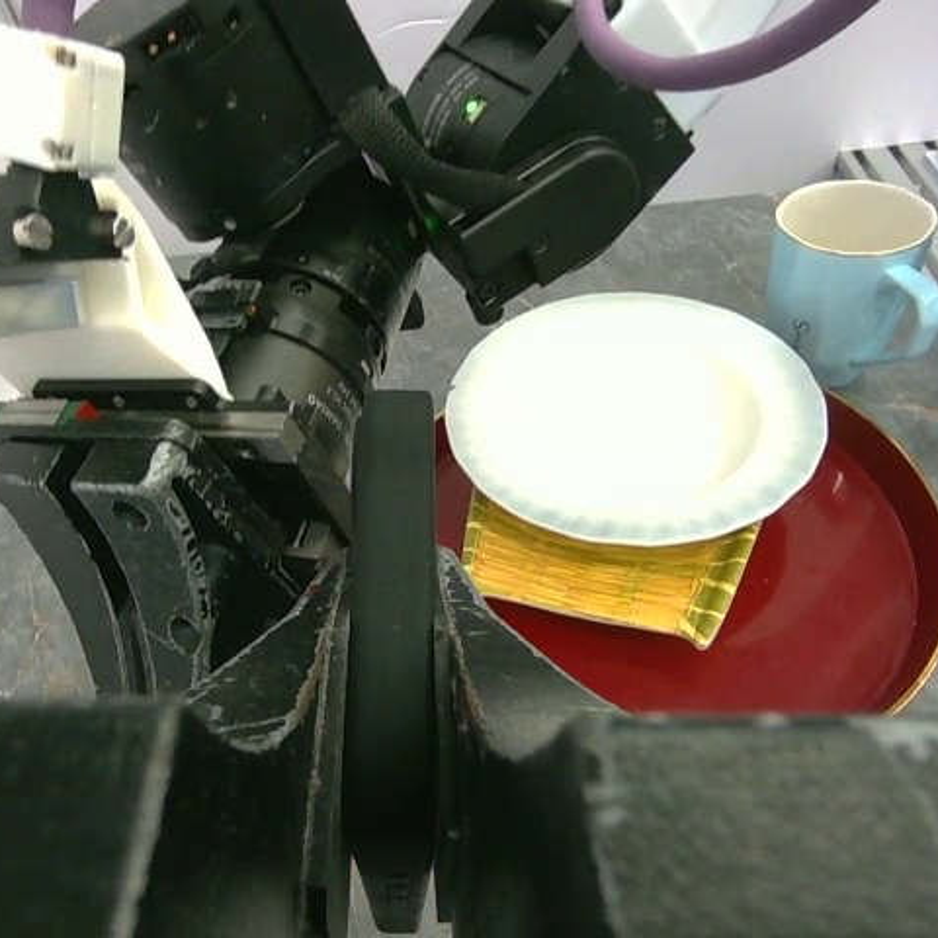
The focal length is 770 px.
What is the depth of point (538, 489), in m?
0.41
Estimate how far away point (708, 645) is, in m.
0.36
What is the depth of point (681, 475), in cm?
42.2
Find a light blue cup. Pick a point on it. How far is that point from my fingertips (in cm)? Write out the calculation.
Where the fingertips would meet: at (395, 567), depth ≈ 14.9 cm
Light blue cup: at (849, 274), depth ≈ 42.3 cm
Forward = object depth − fingertip depth = 42.3 − 14.9 = 27.4 cm
Right of the fingertips ≈ 25.0 cm
Down from the fingertips ≈ -12.8 cm
Total distance = √(forward² + right² + down²) = √(27.4² + 25.0² + (-12.8)²) = 39.2 cm
